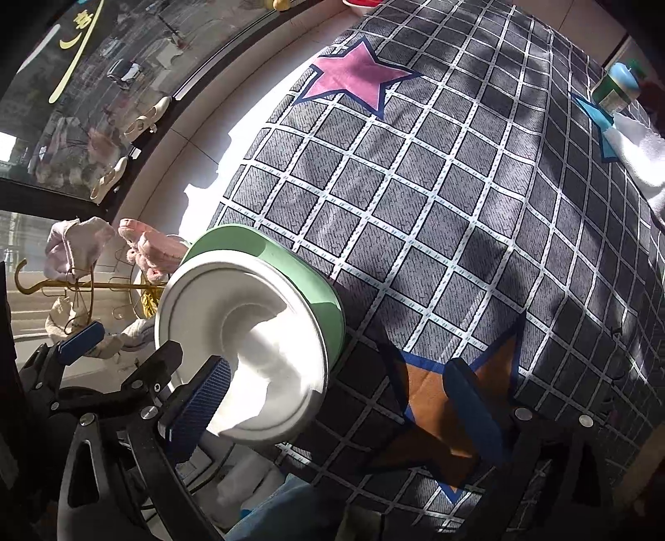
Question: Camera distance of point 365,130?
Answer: ~18 cm

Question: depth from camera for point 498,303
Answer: ~16 cm

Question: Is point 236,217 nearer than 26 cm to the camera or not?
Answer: Yes

